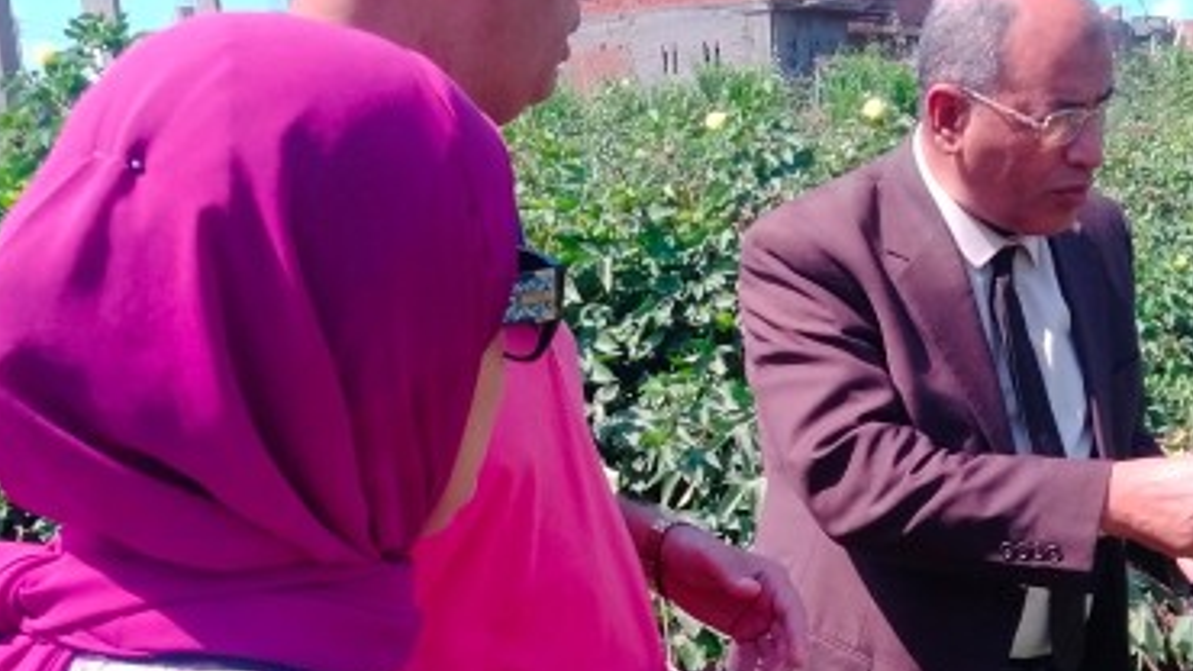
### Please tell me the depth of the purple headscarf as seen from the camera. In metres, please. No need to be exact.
1.4

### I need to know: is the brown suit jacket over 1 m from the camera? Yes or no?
Yes.

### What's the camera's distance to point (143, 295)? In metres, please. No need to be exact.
1.4

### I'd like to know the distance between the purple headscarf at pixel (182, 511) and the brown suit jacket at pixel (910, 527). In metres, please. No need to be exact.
1.2

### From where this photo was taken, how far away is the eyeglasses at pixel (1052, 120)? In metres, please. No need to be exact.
2.5

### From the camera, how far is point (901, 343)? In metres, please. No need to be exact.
2.5

